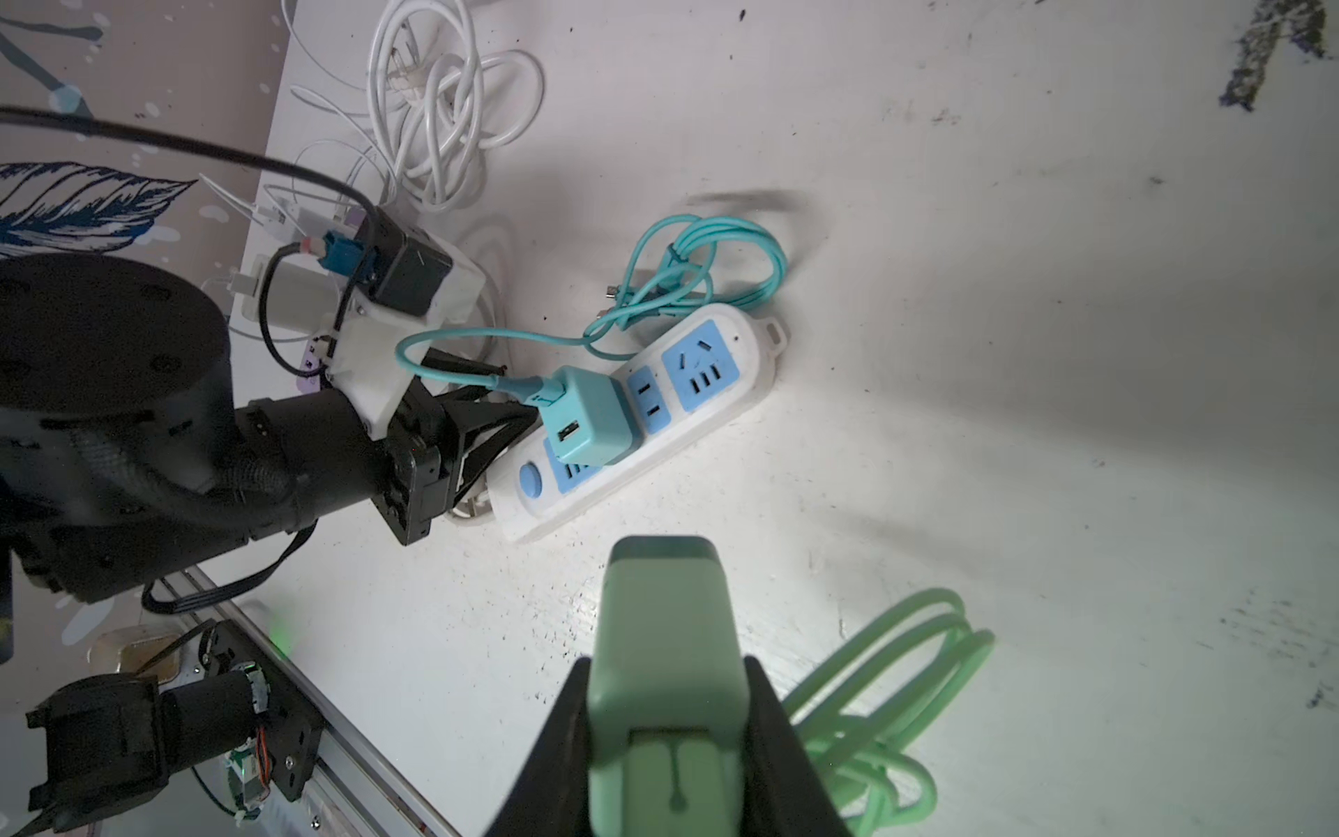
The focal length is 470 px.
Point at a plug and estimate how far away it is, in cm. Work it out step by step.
Pixel: (593, 431)
Edge pixels: (546, 431), (625, 399)
Size in the image = √((625 - 546)² + (431 - 399)²) = 85 px
Real size ≈ 4.3 cm
Depth = focal length × real size / size in the image = 470 × 4.3 / 85 = 23.8 cm
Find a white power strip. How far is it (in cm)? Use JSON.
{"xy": [704, 373], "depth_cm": 23.5}
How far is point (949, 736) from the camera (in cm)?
20.0
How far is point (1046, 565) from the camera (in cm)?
19.0
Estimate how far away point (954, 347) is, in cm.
21.2
